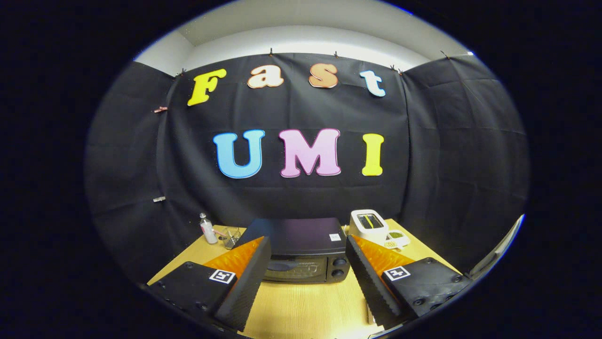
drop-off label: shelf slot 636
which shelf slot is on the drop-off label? slot 636
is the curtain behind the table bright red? no, it's black
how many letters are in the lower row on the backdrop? three
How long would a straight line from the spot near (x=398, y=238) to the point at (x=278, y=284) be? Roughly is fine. Approximately 57cm
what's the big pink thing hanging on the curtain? a letter M
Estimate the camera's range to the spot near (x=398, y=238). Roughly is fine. Approximately 58cm
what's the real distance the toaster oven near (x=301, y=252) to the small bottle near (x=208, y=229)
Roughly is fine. Approximately 53cm
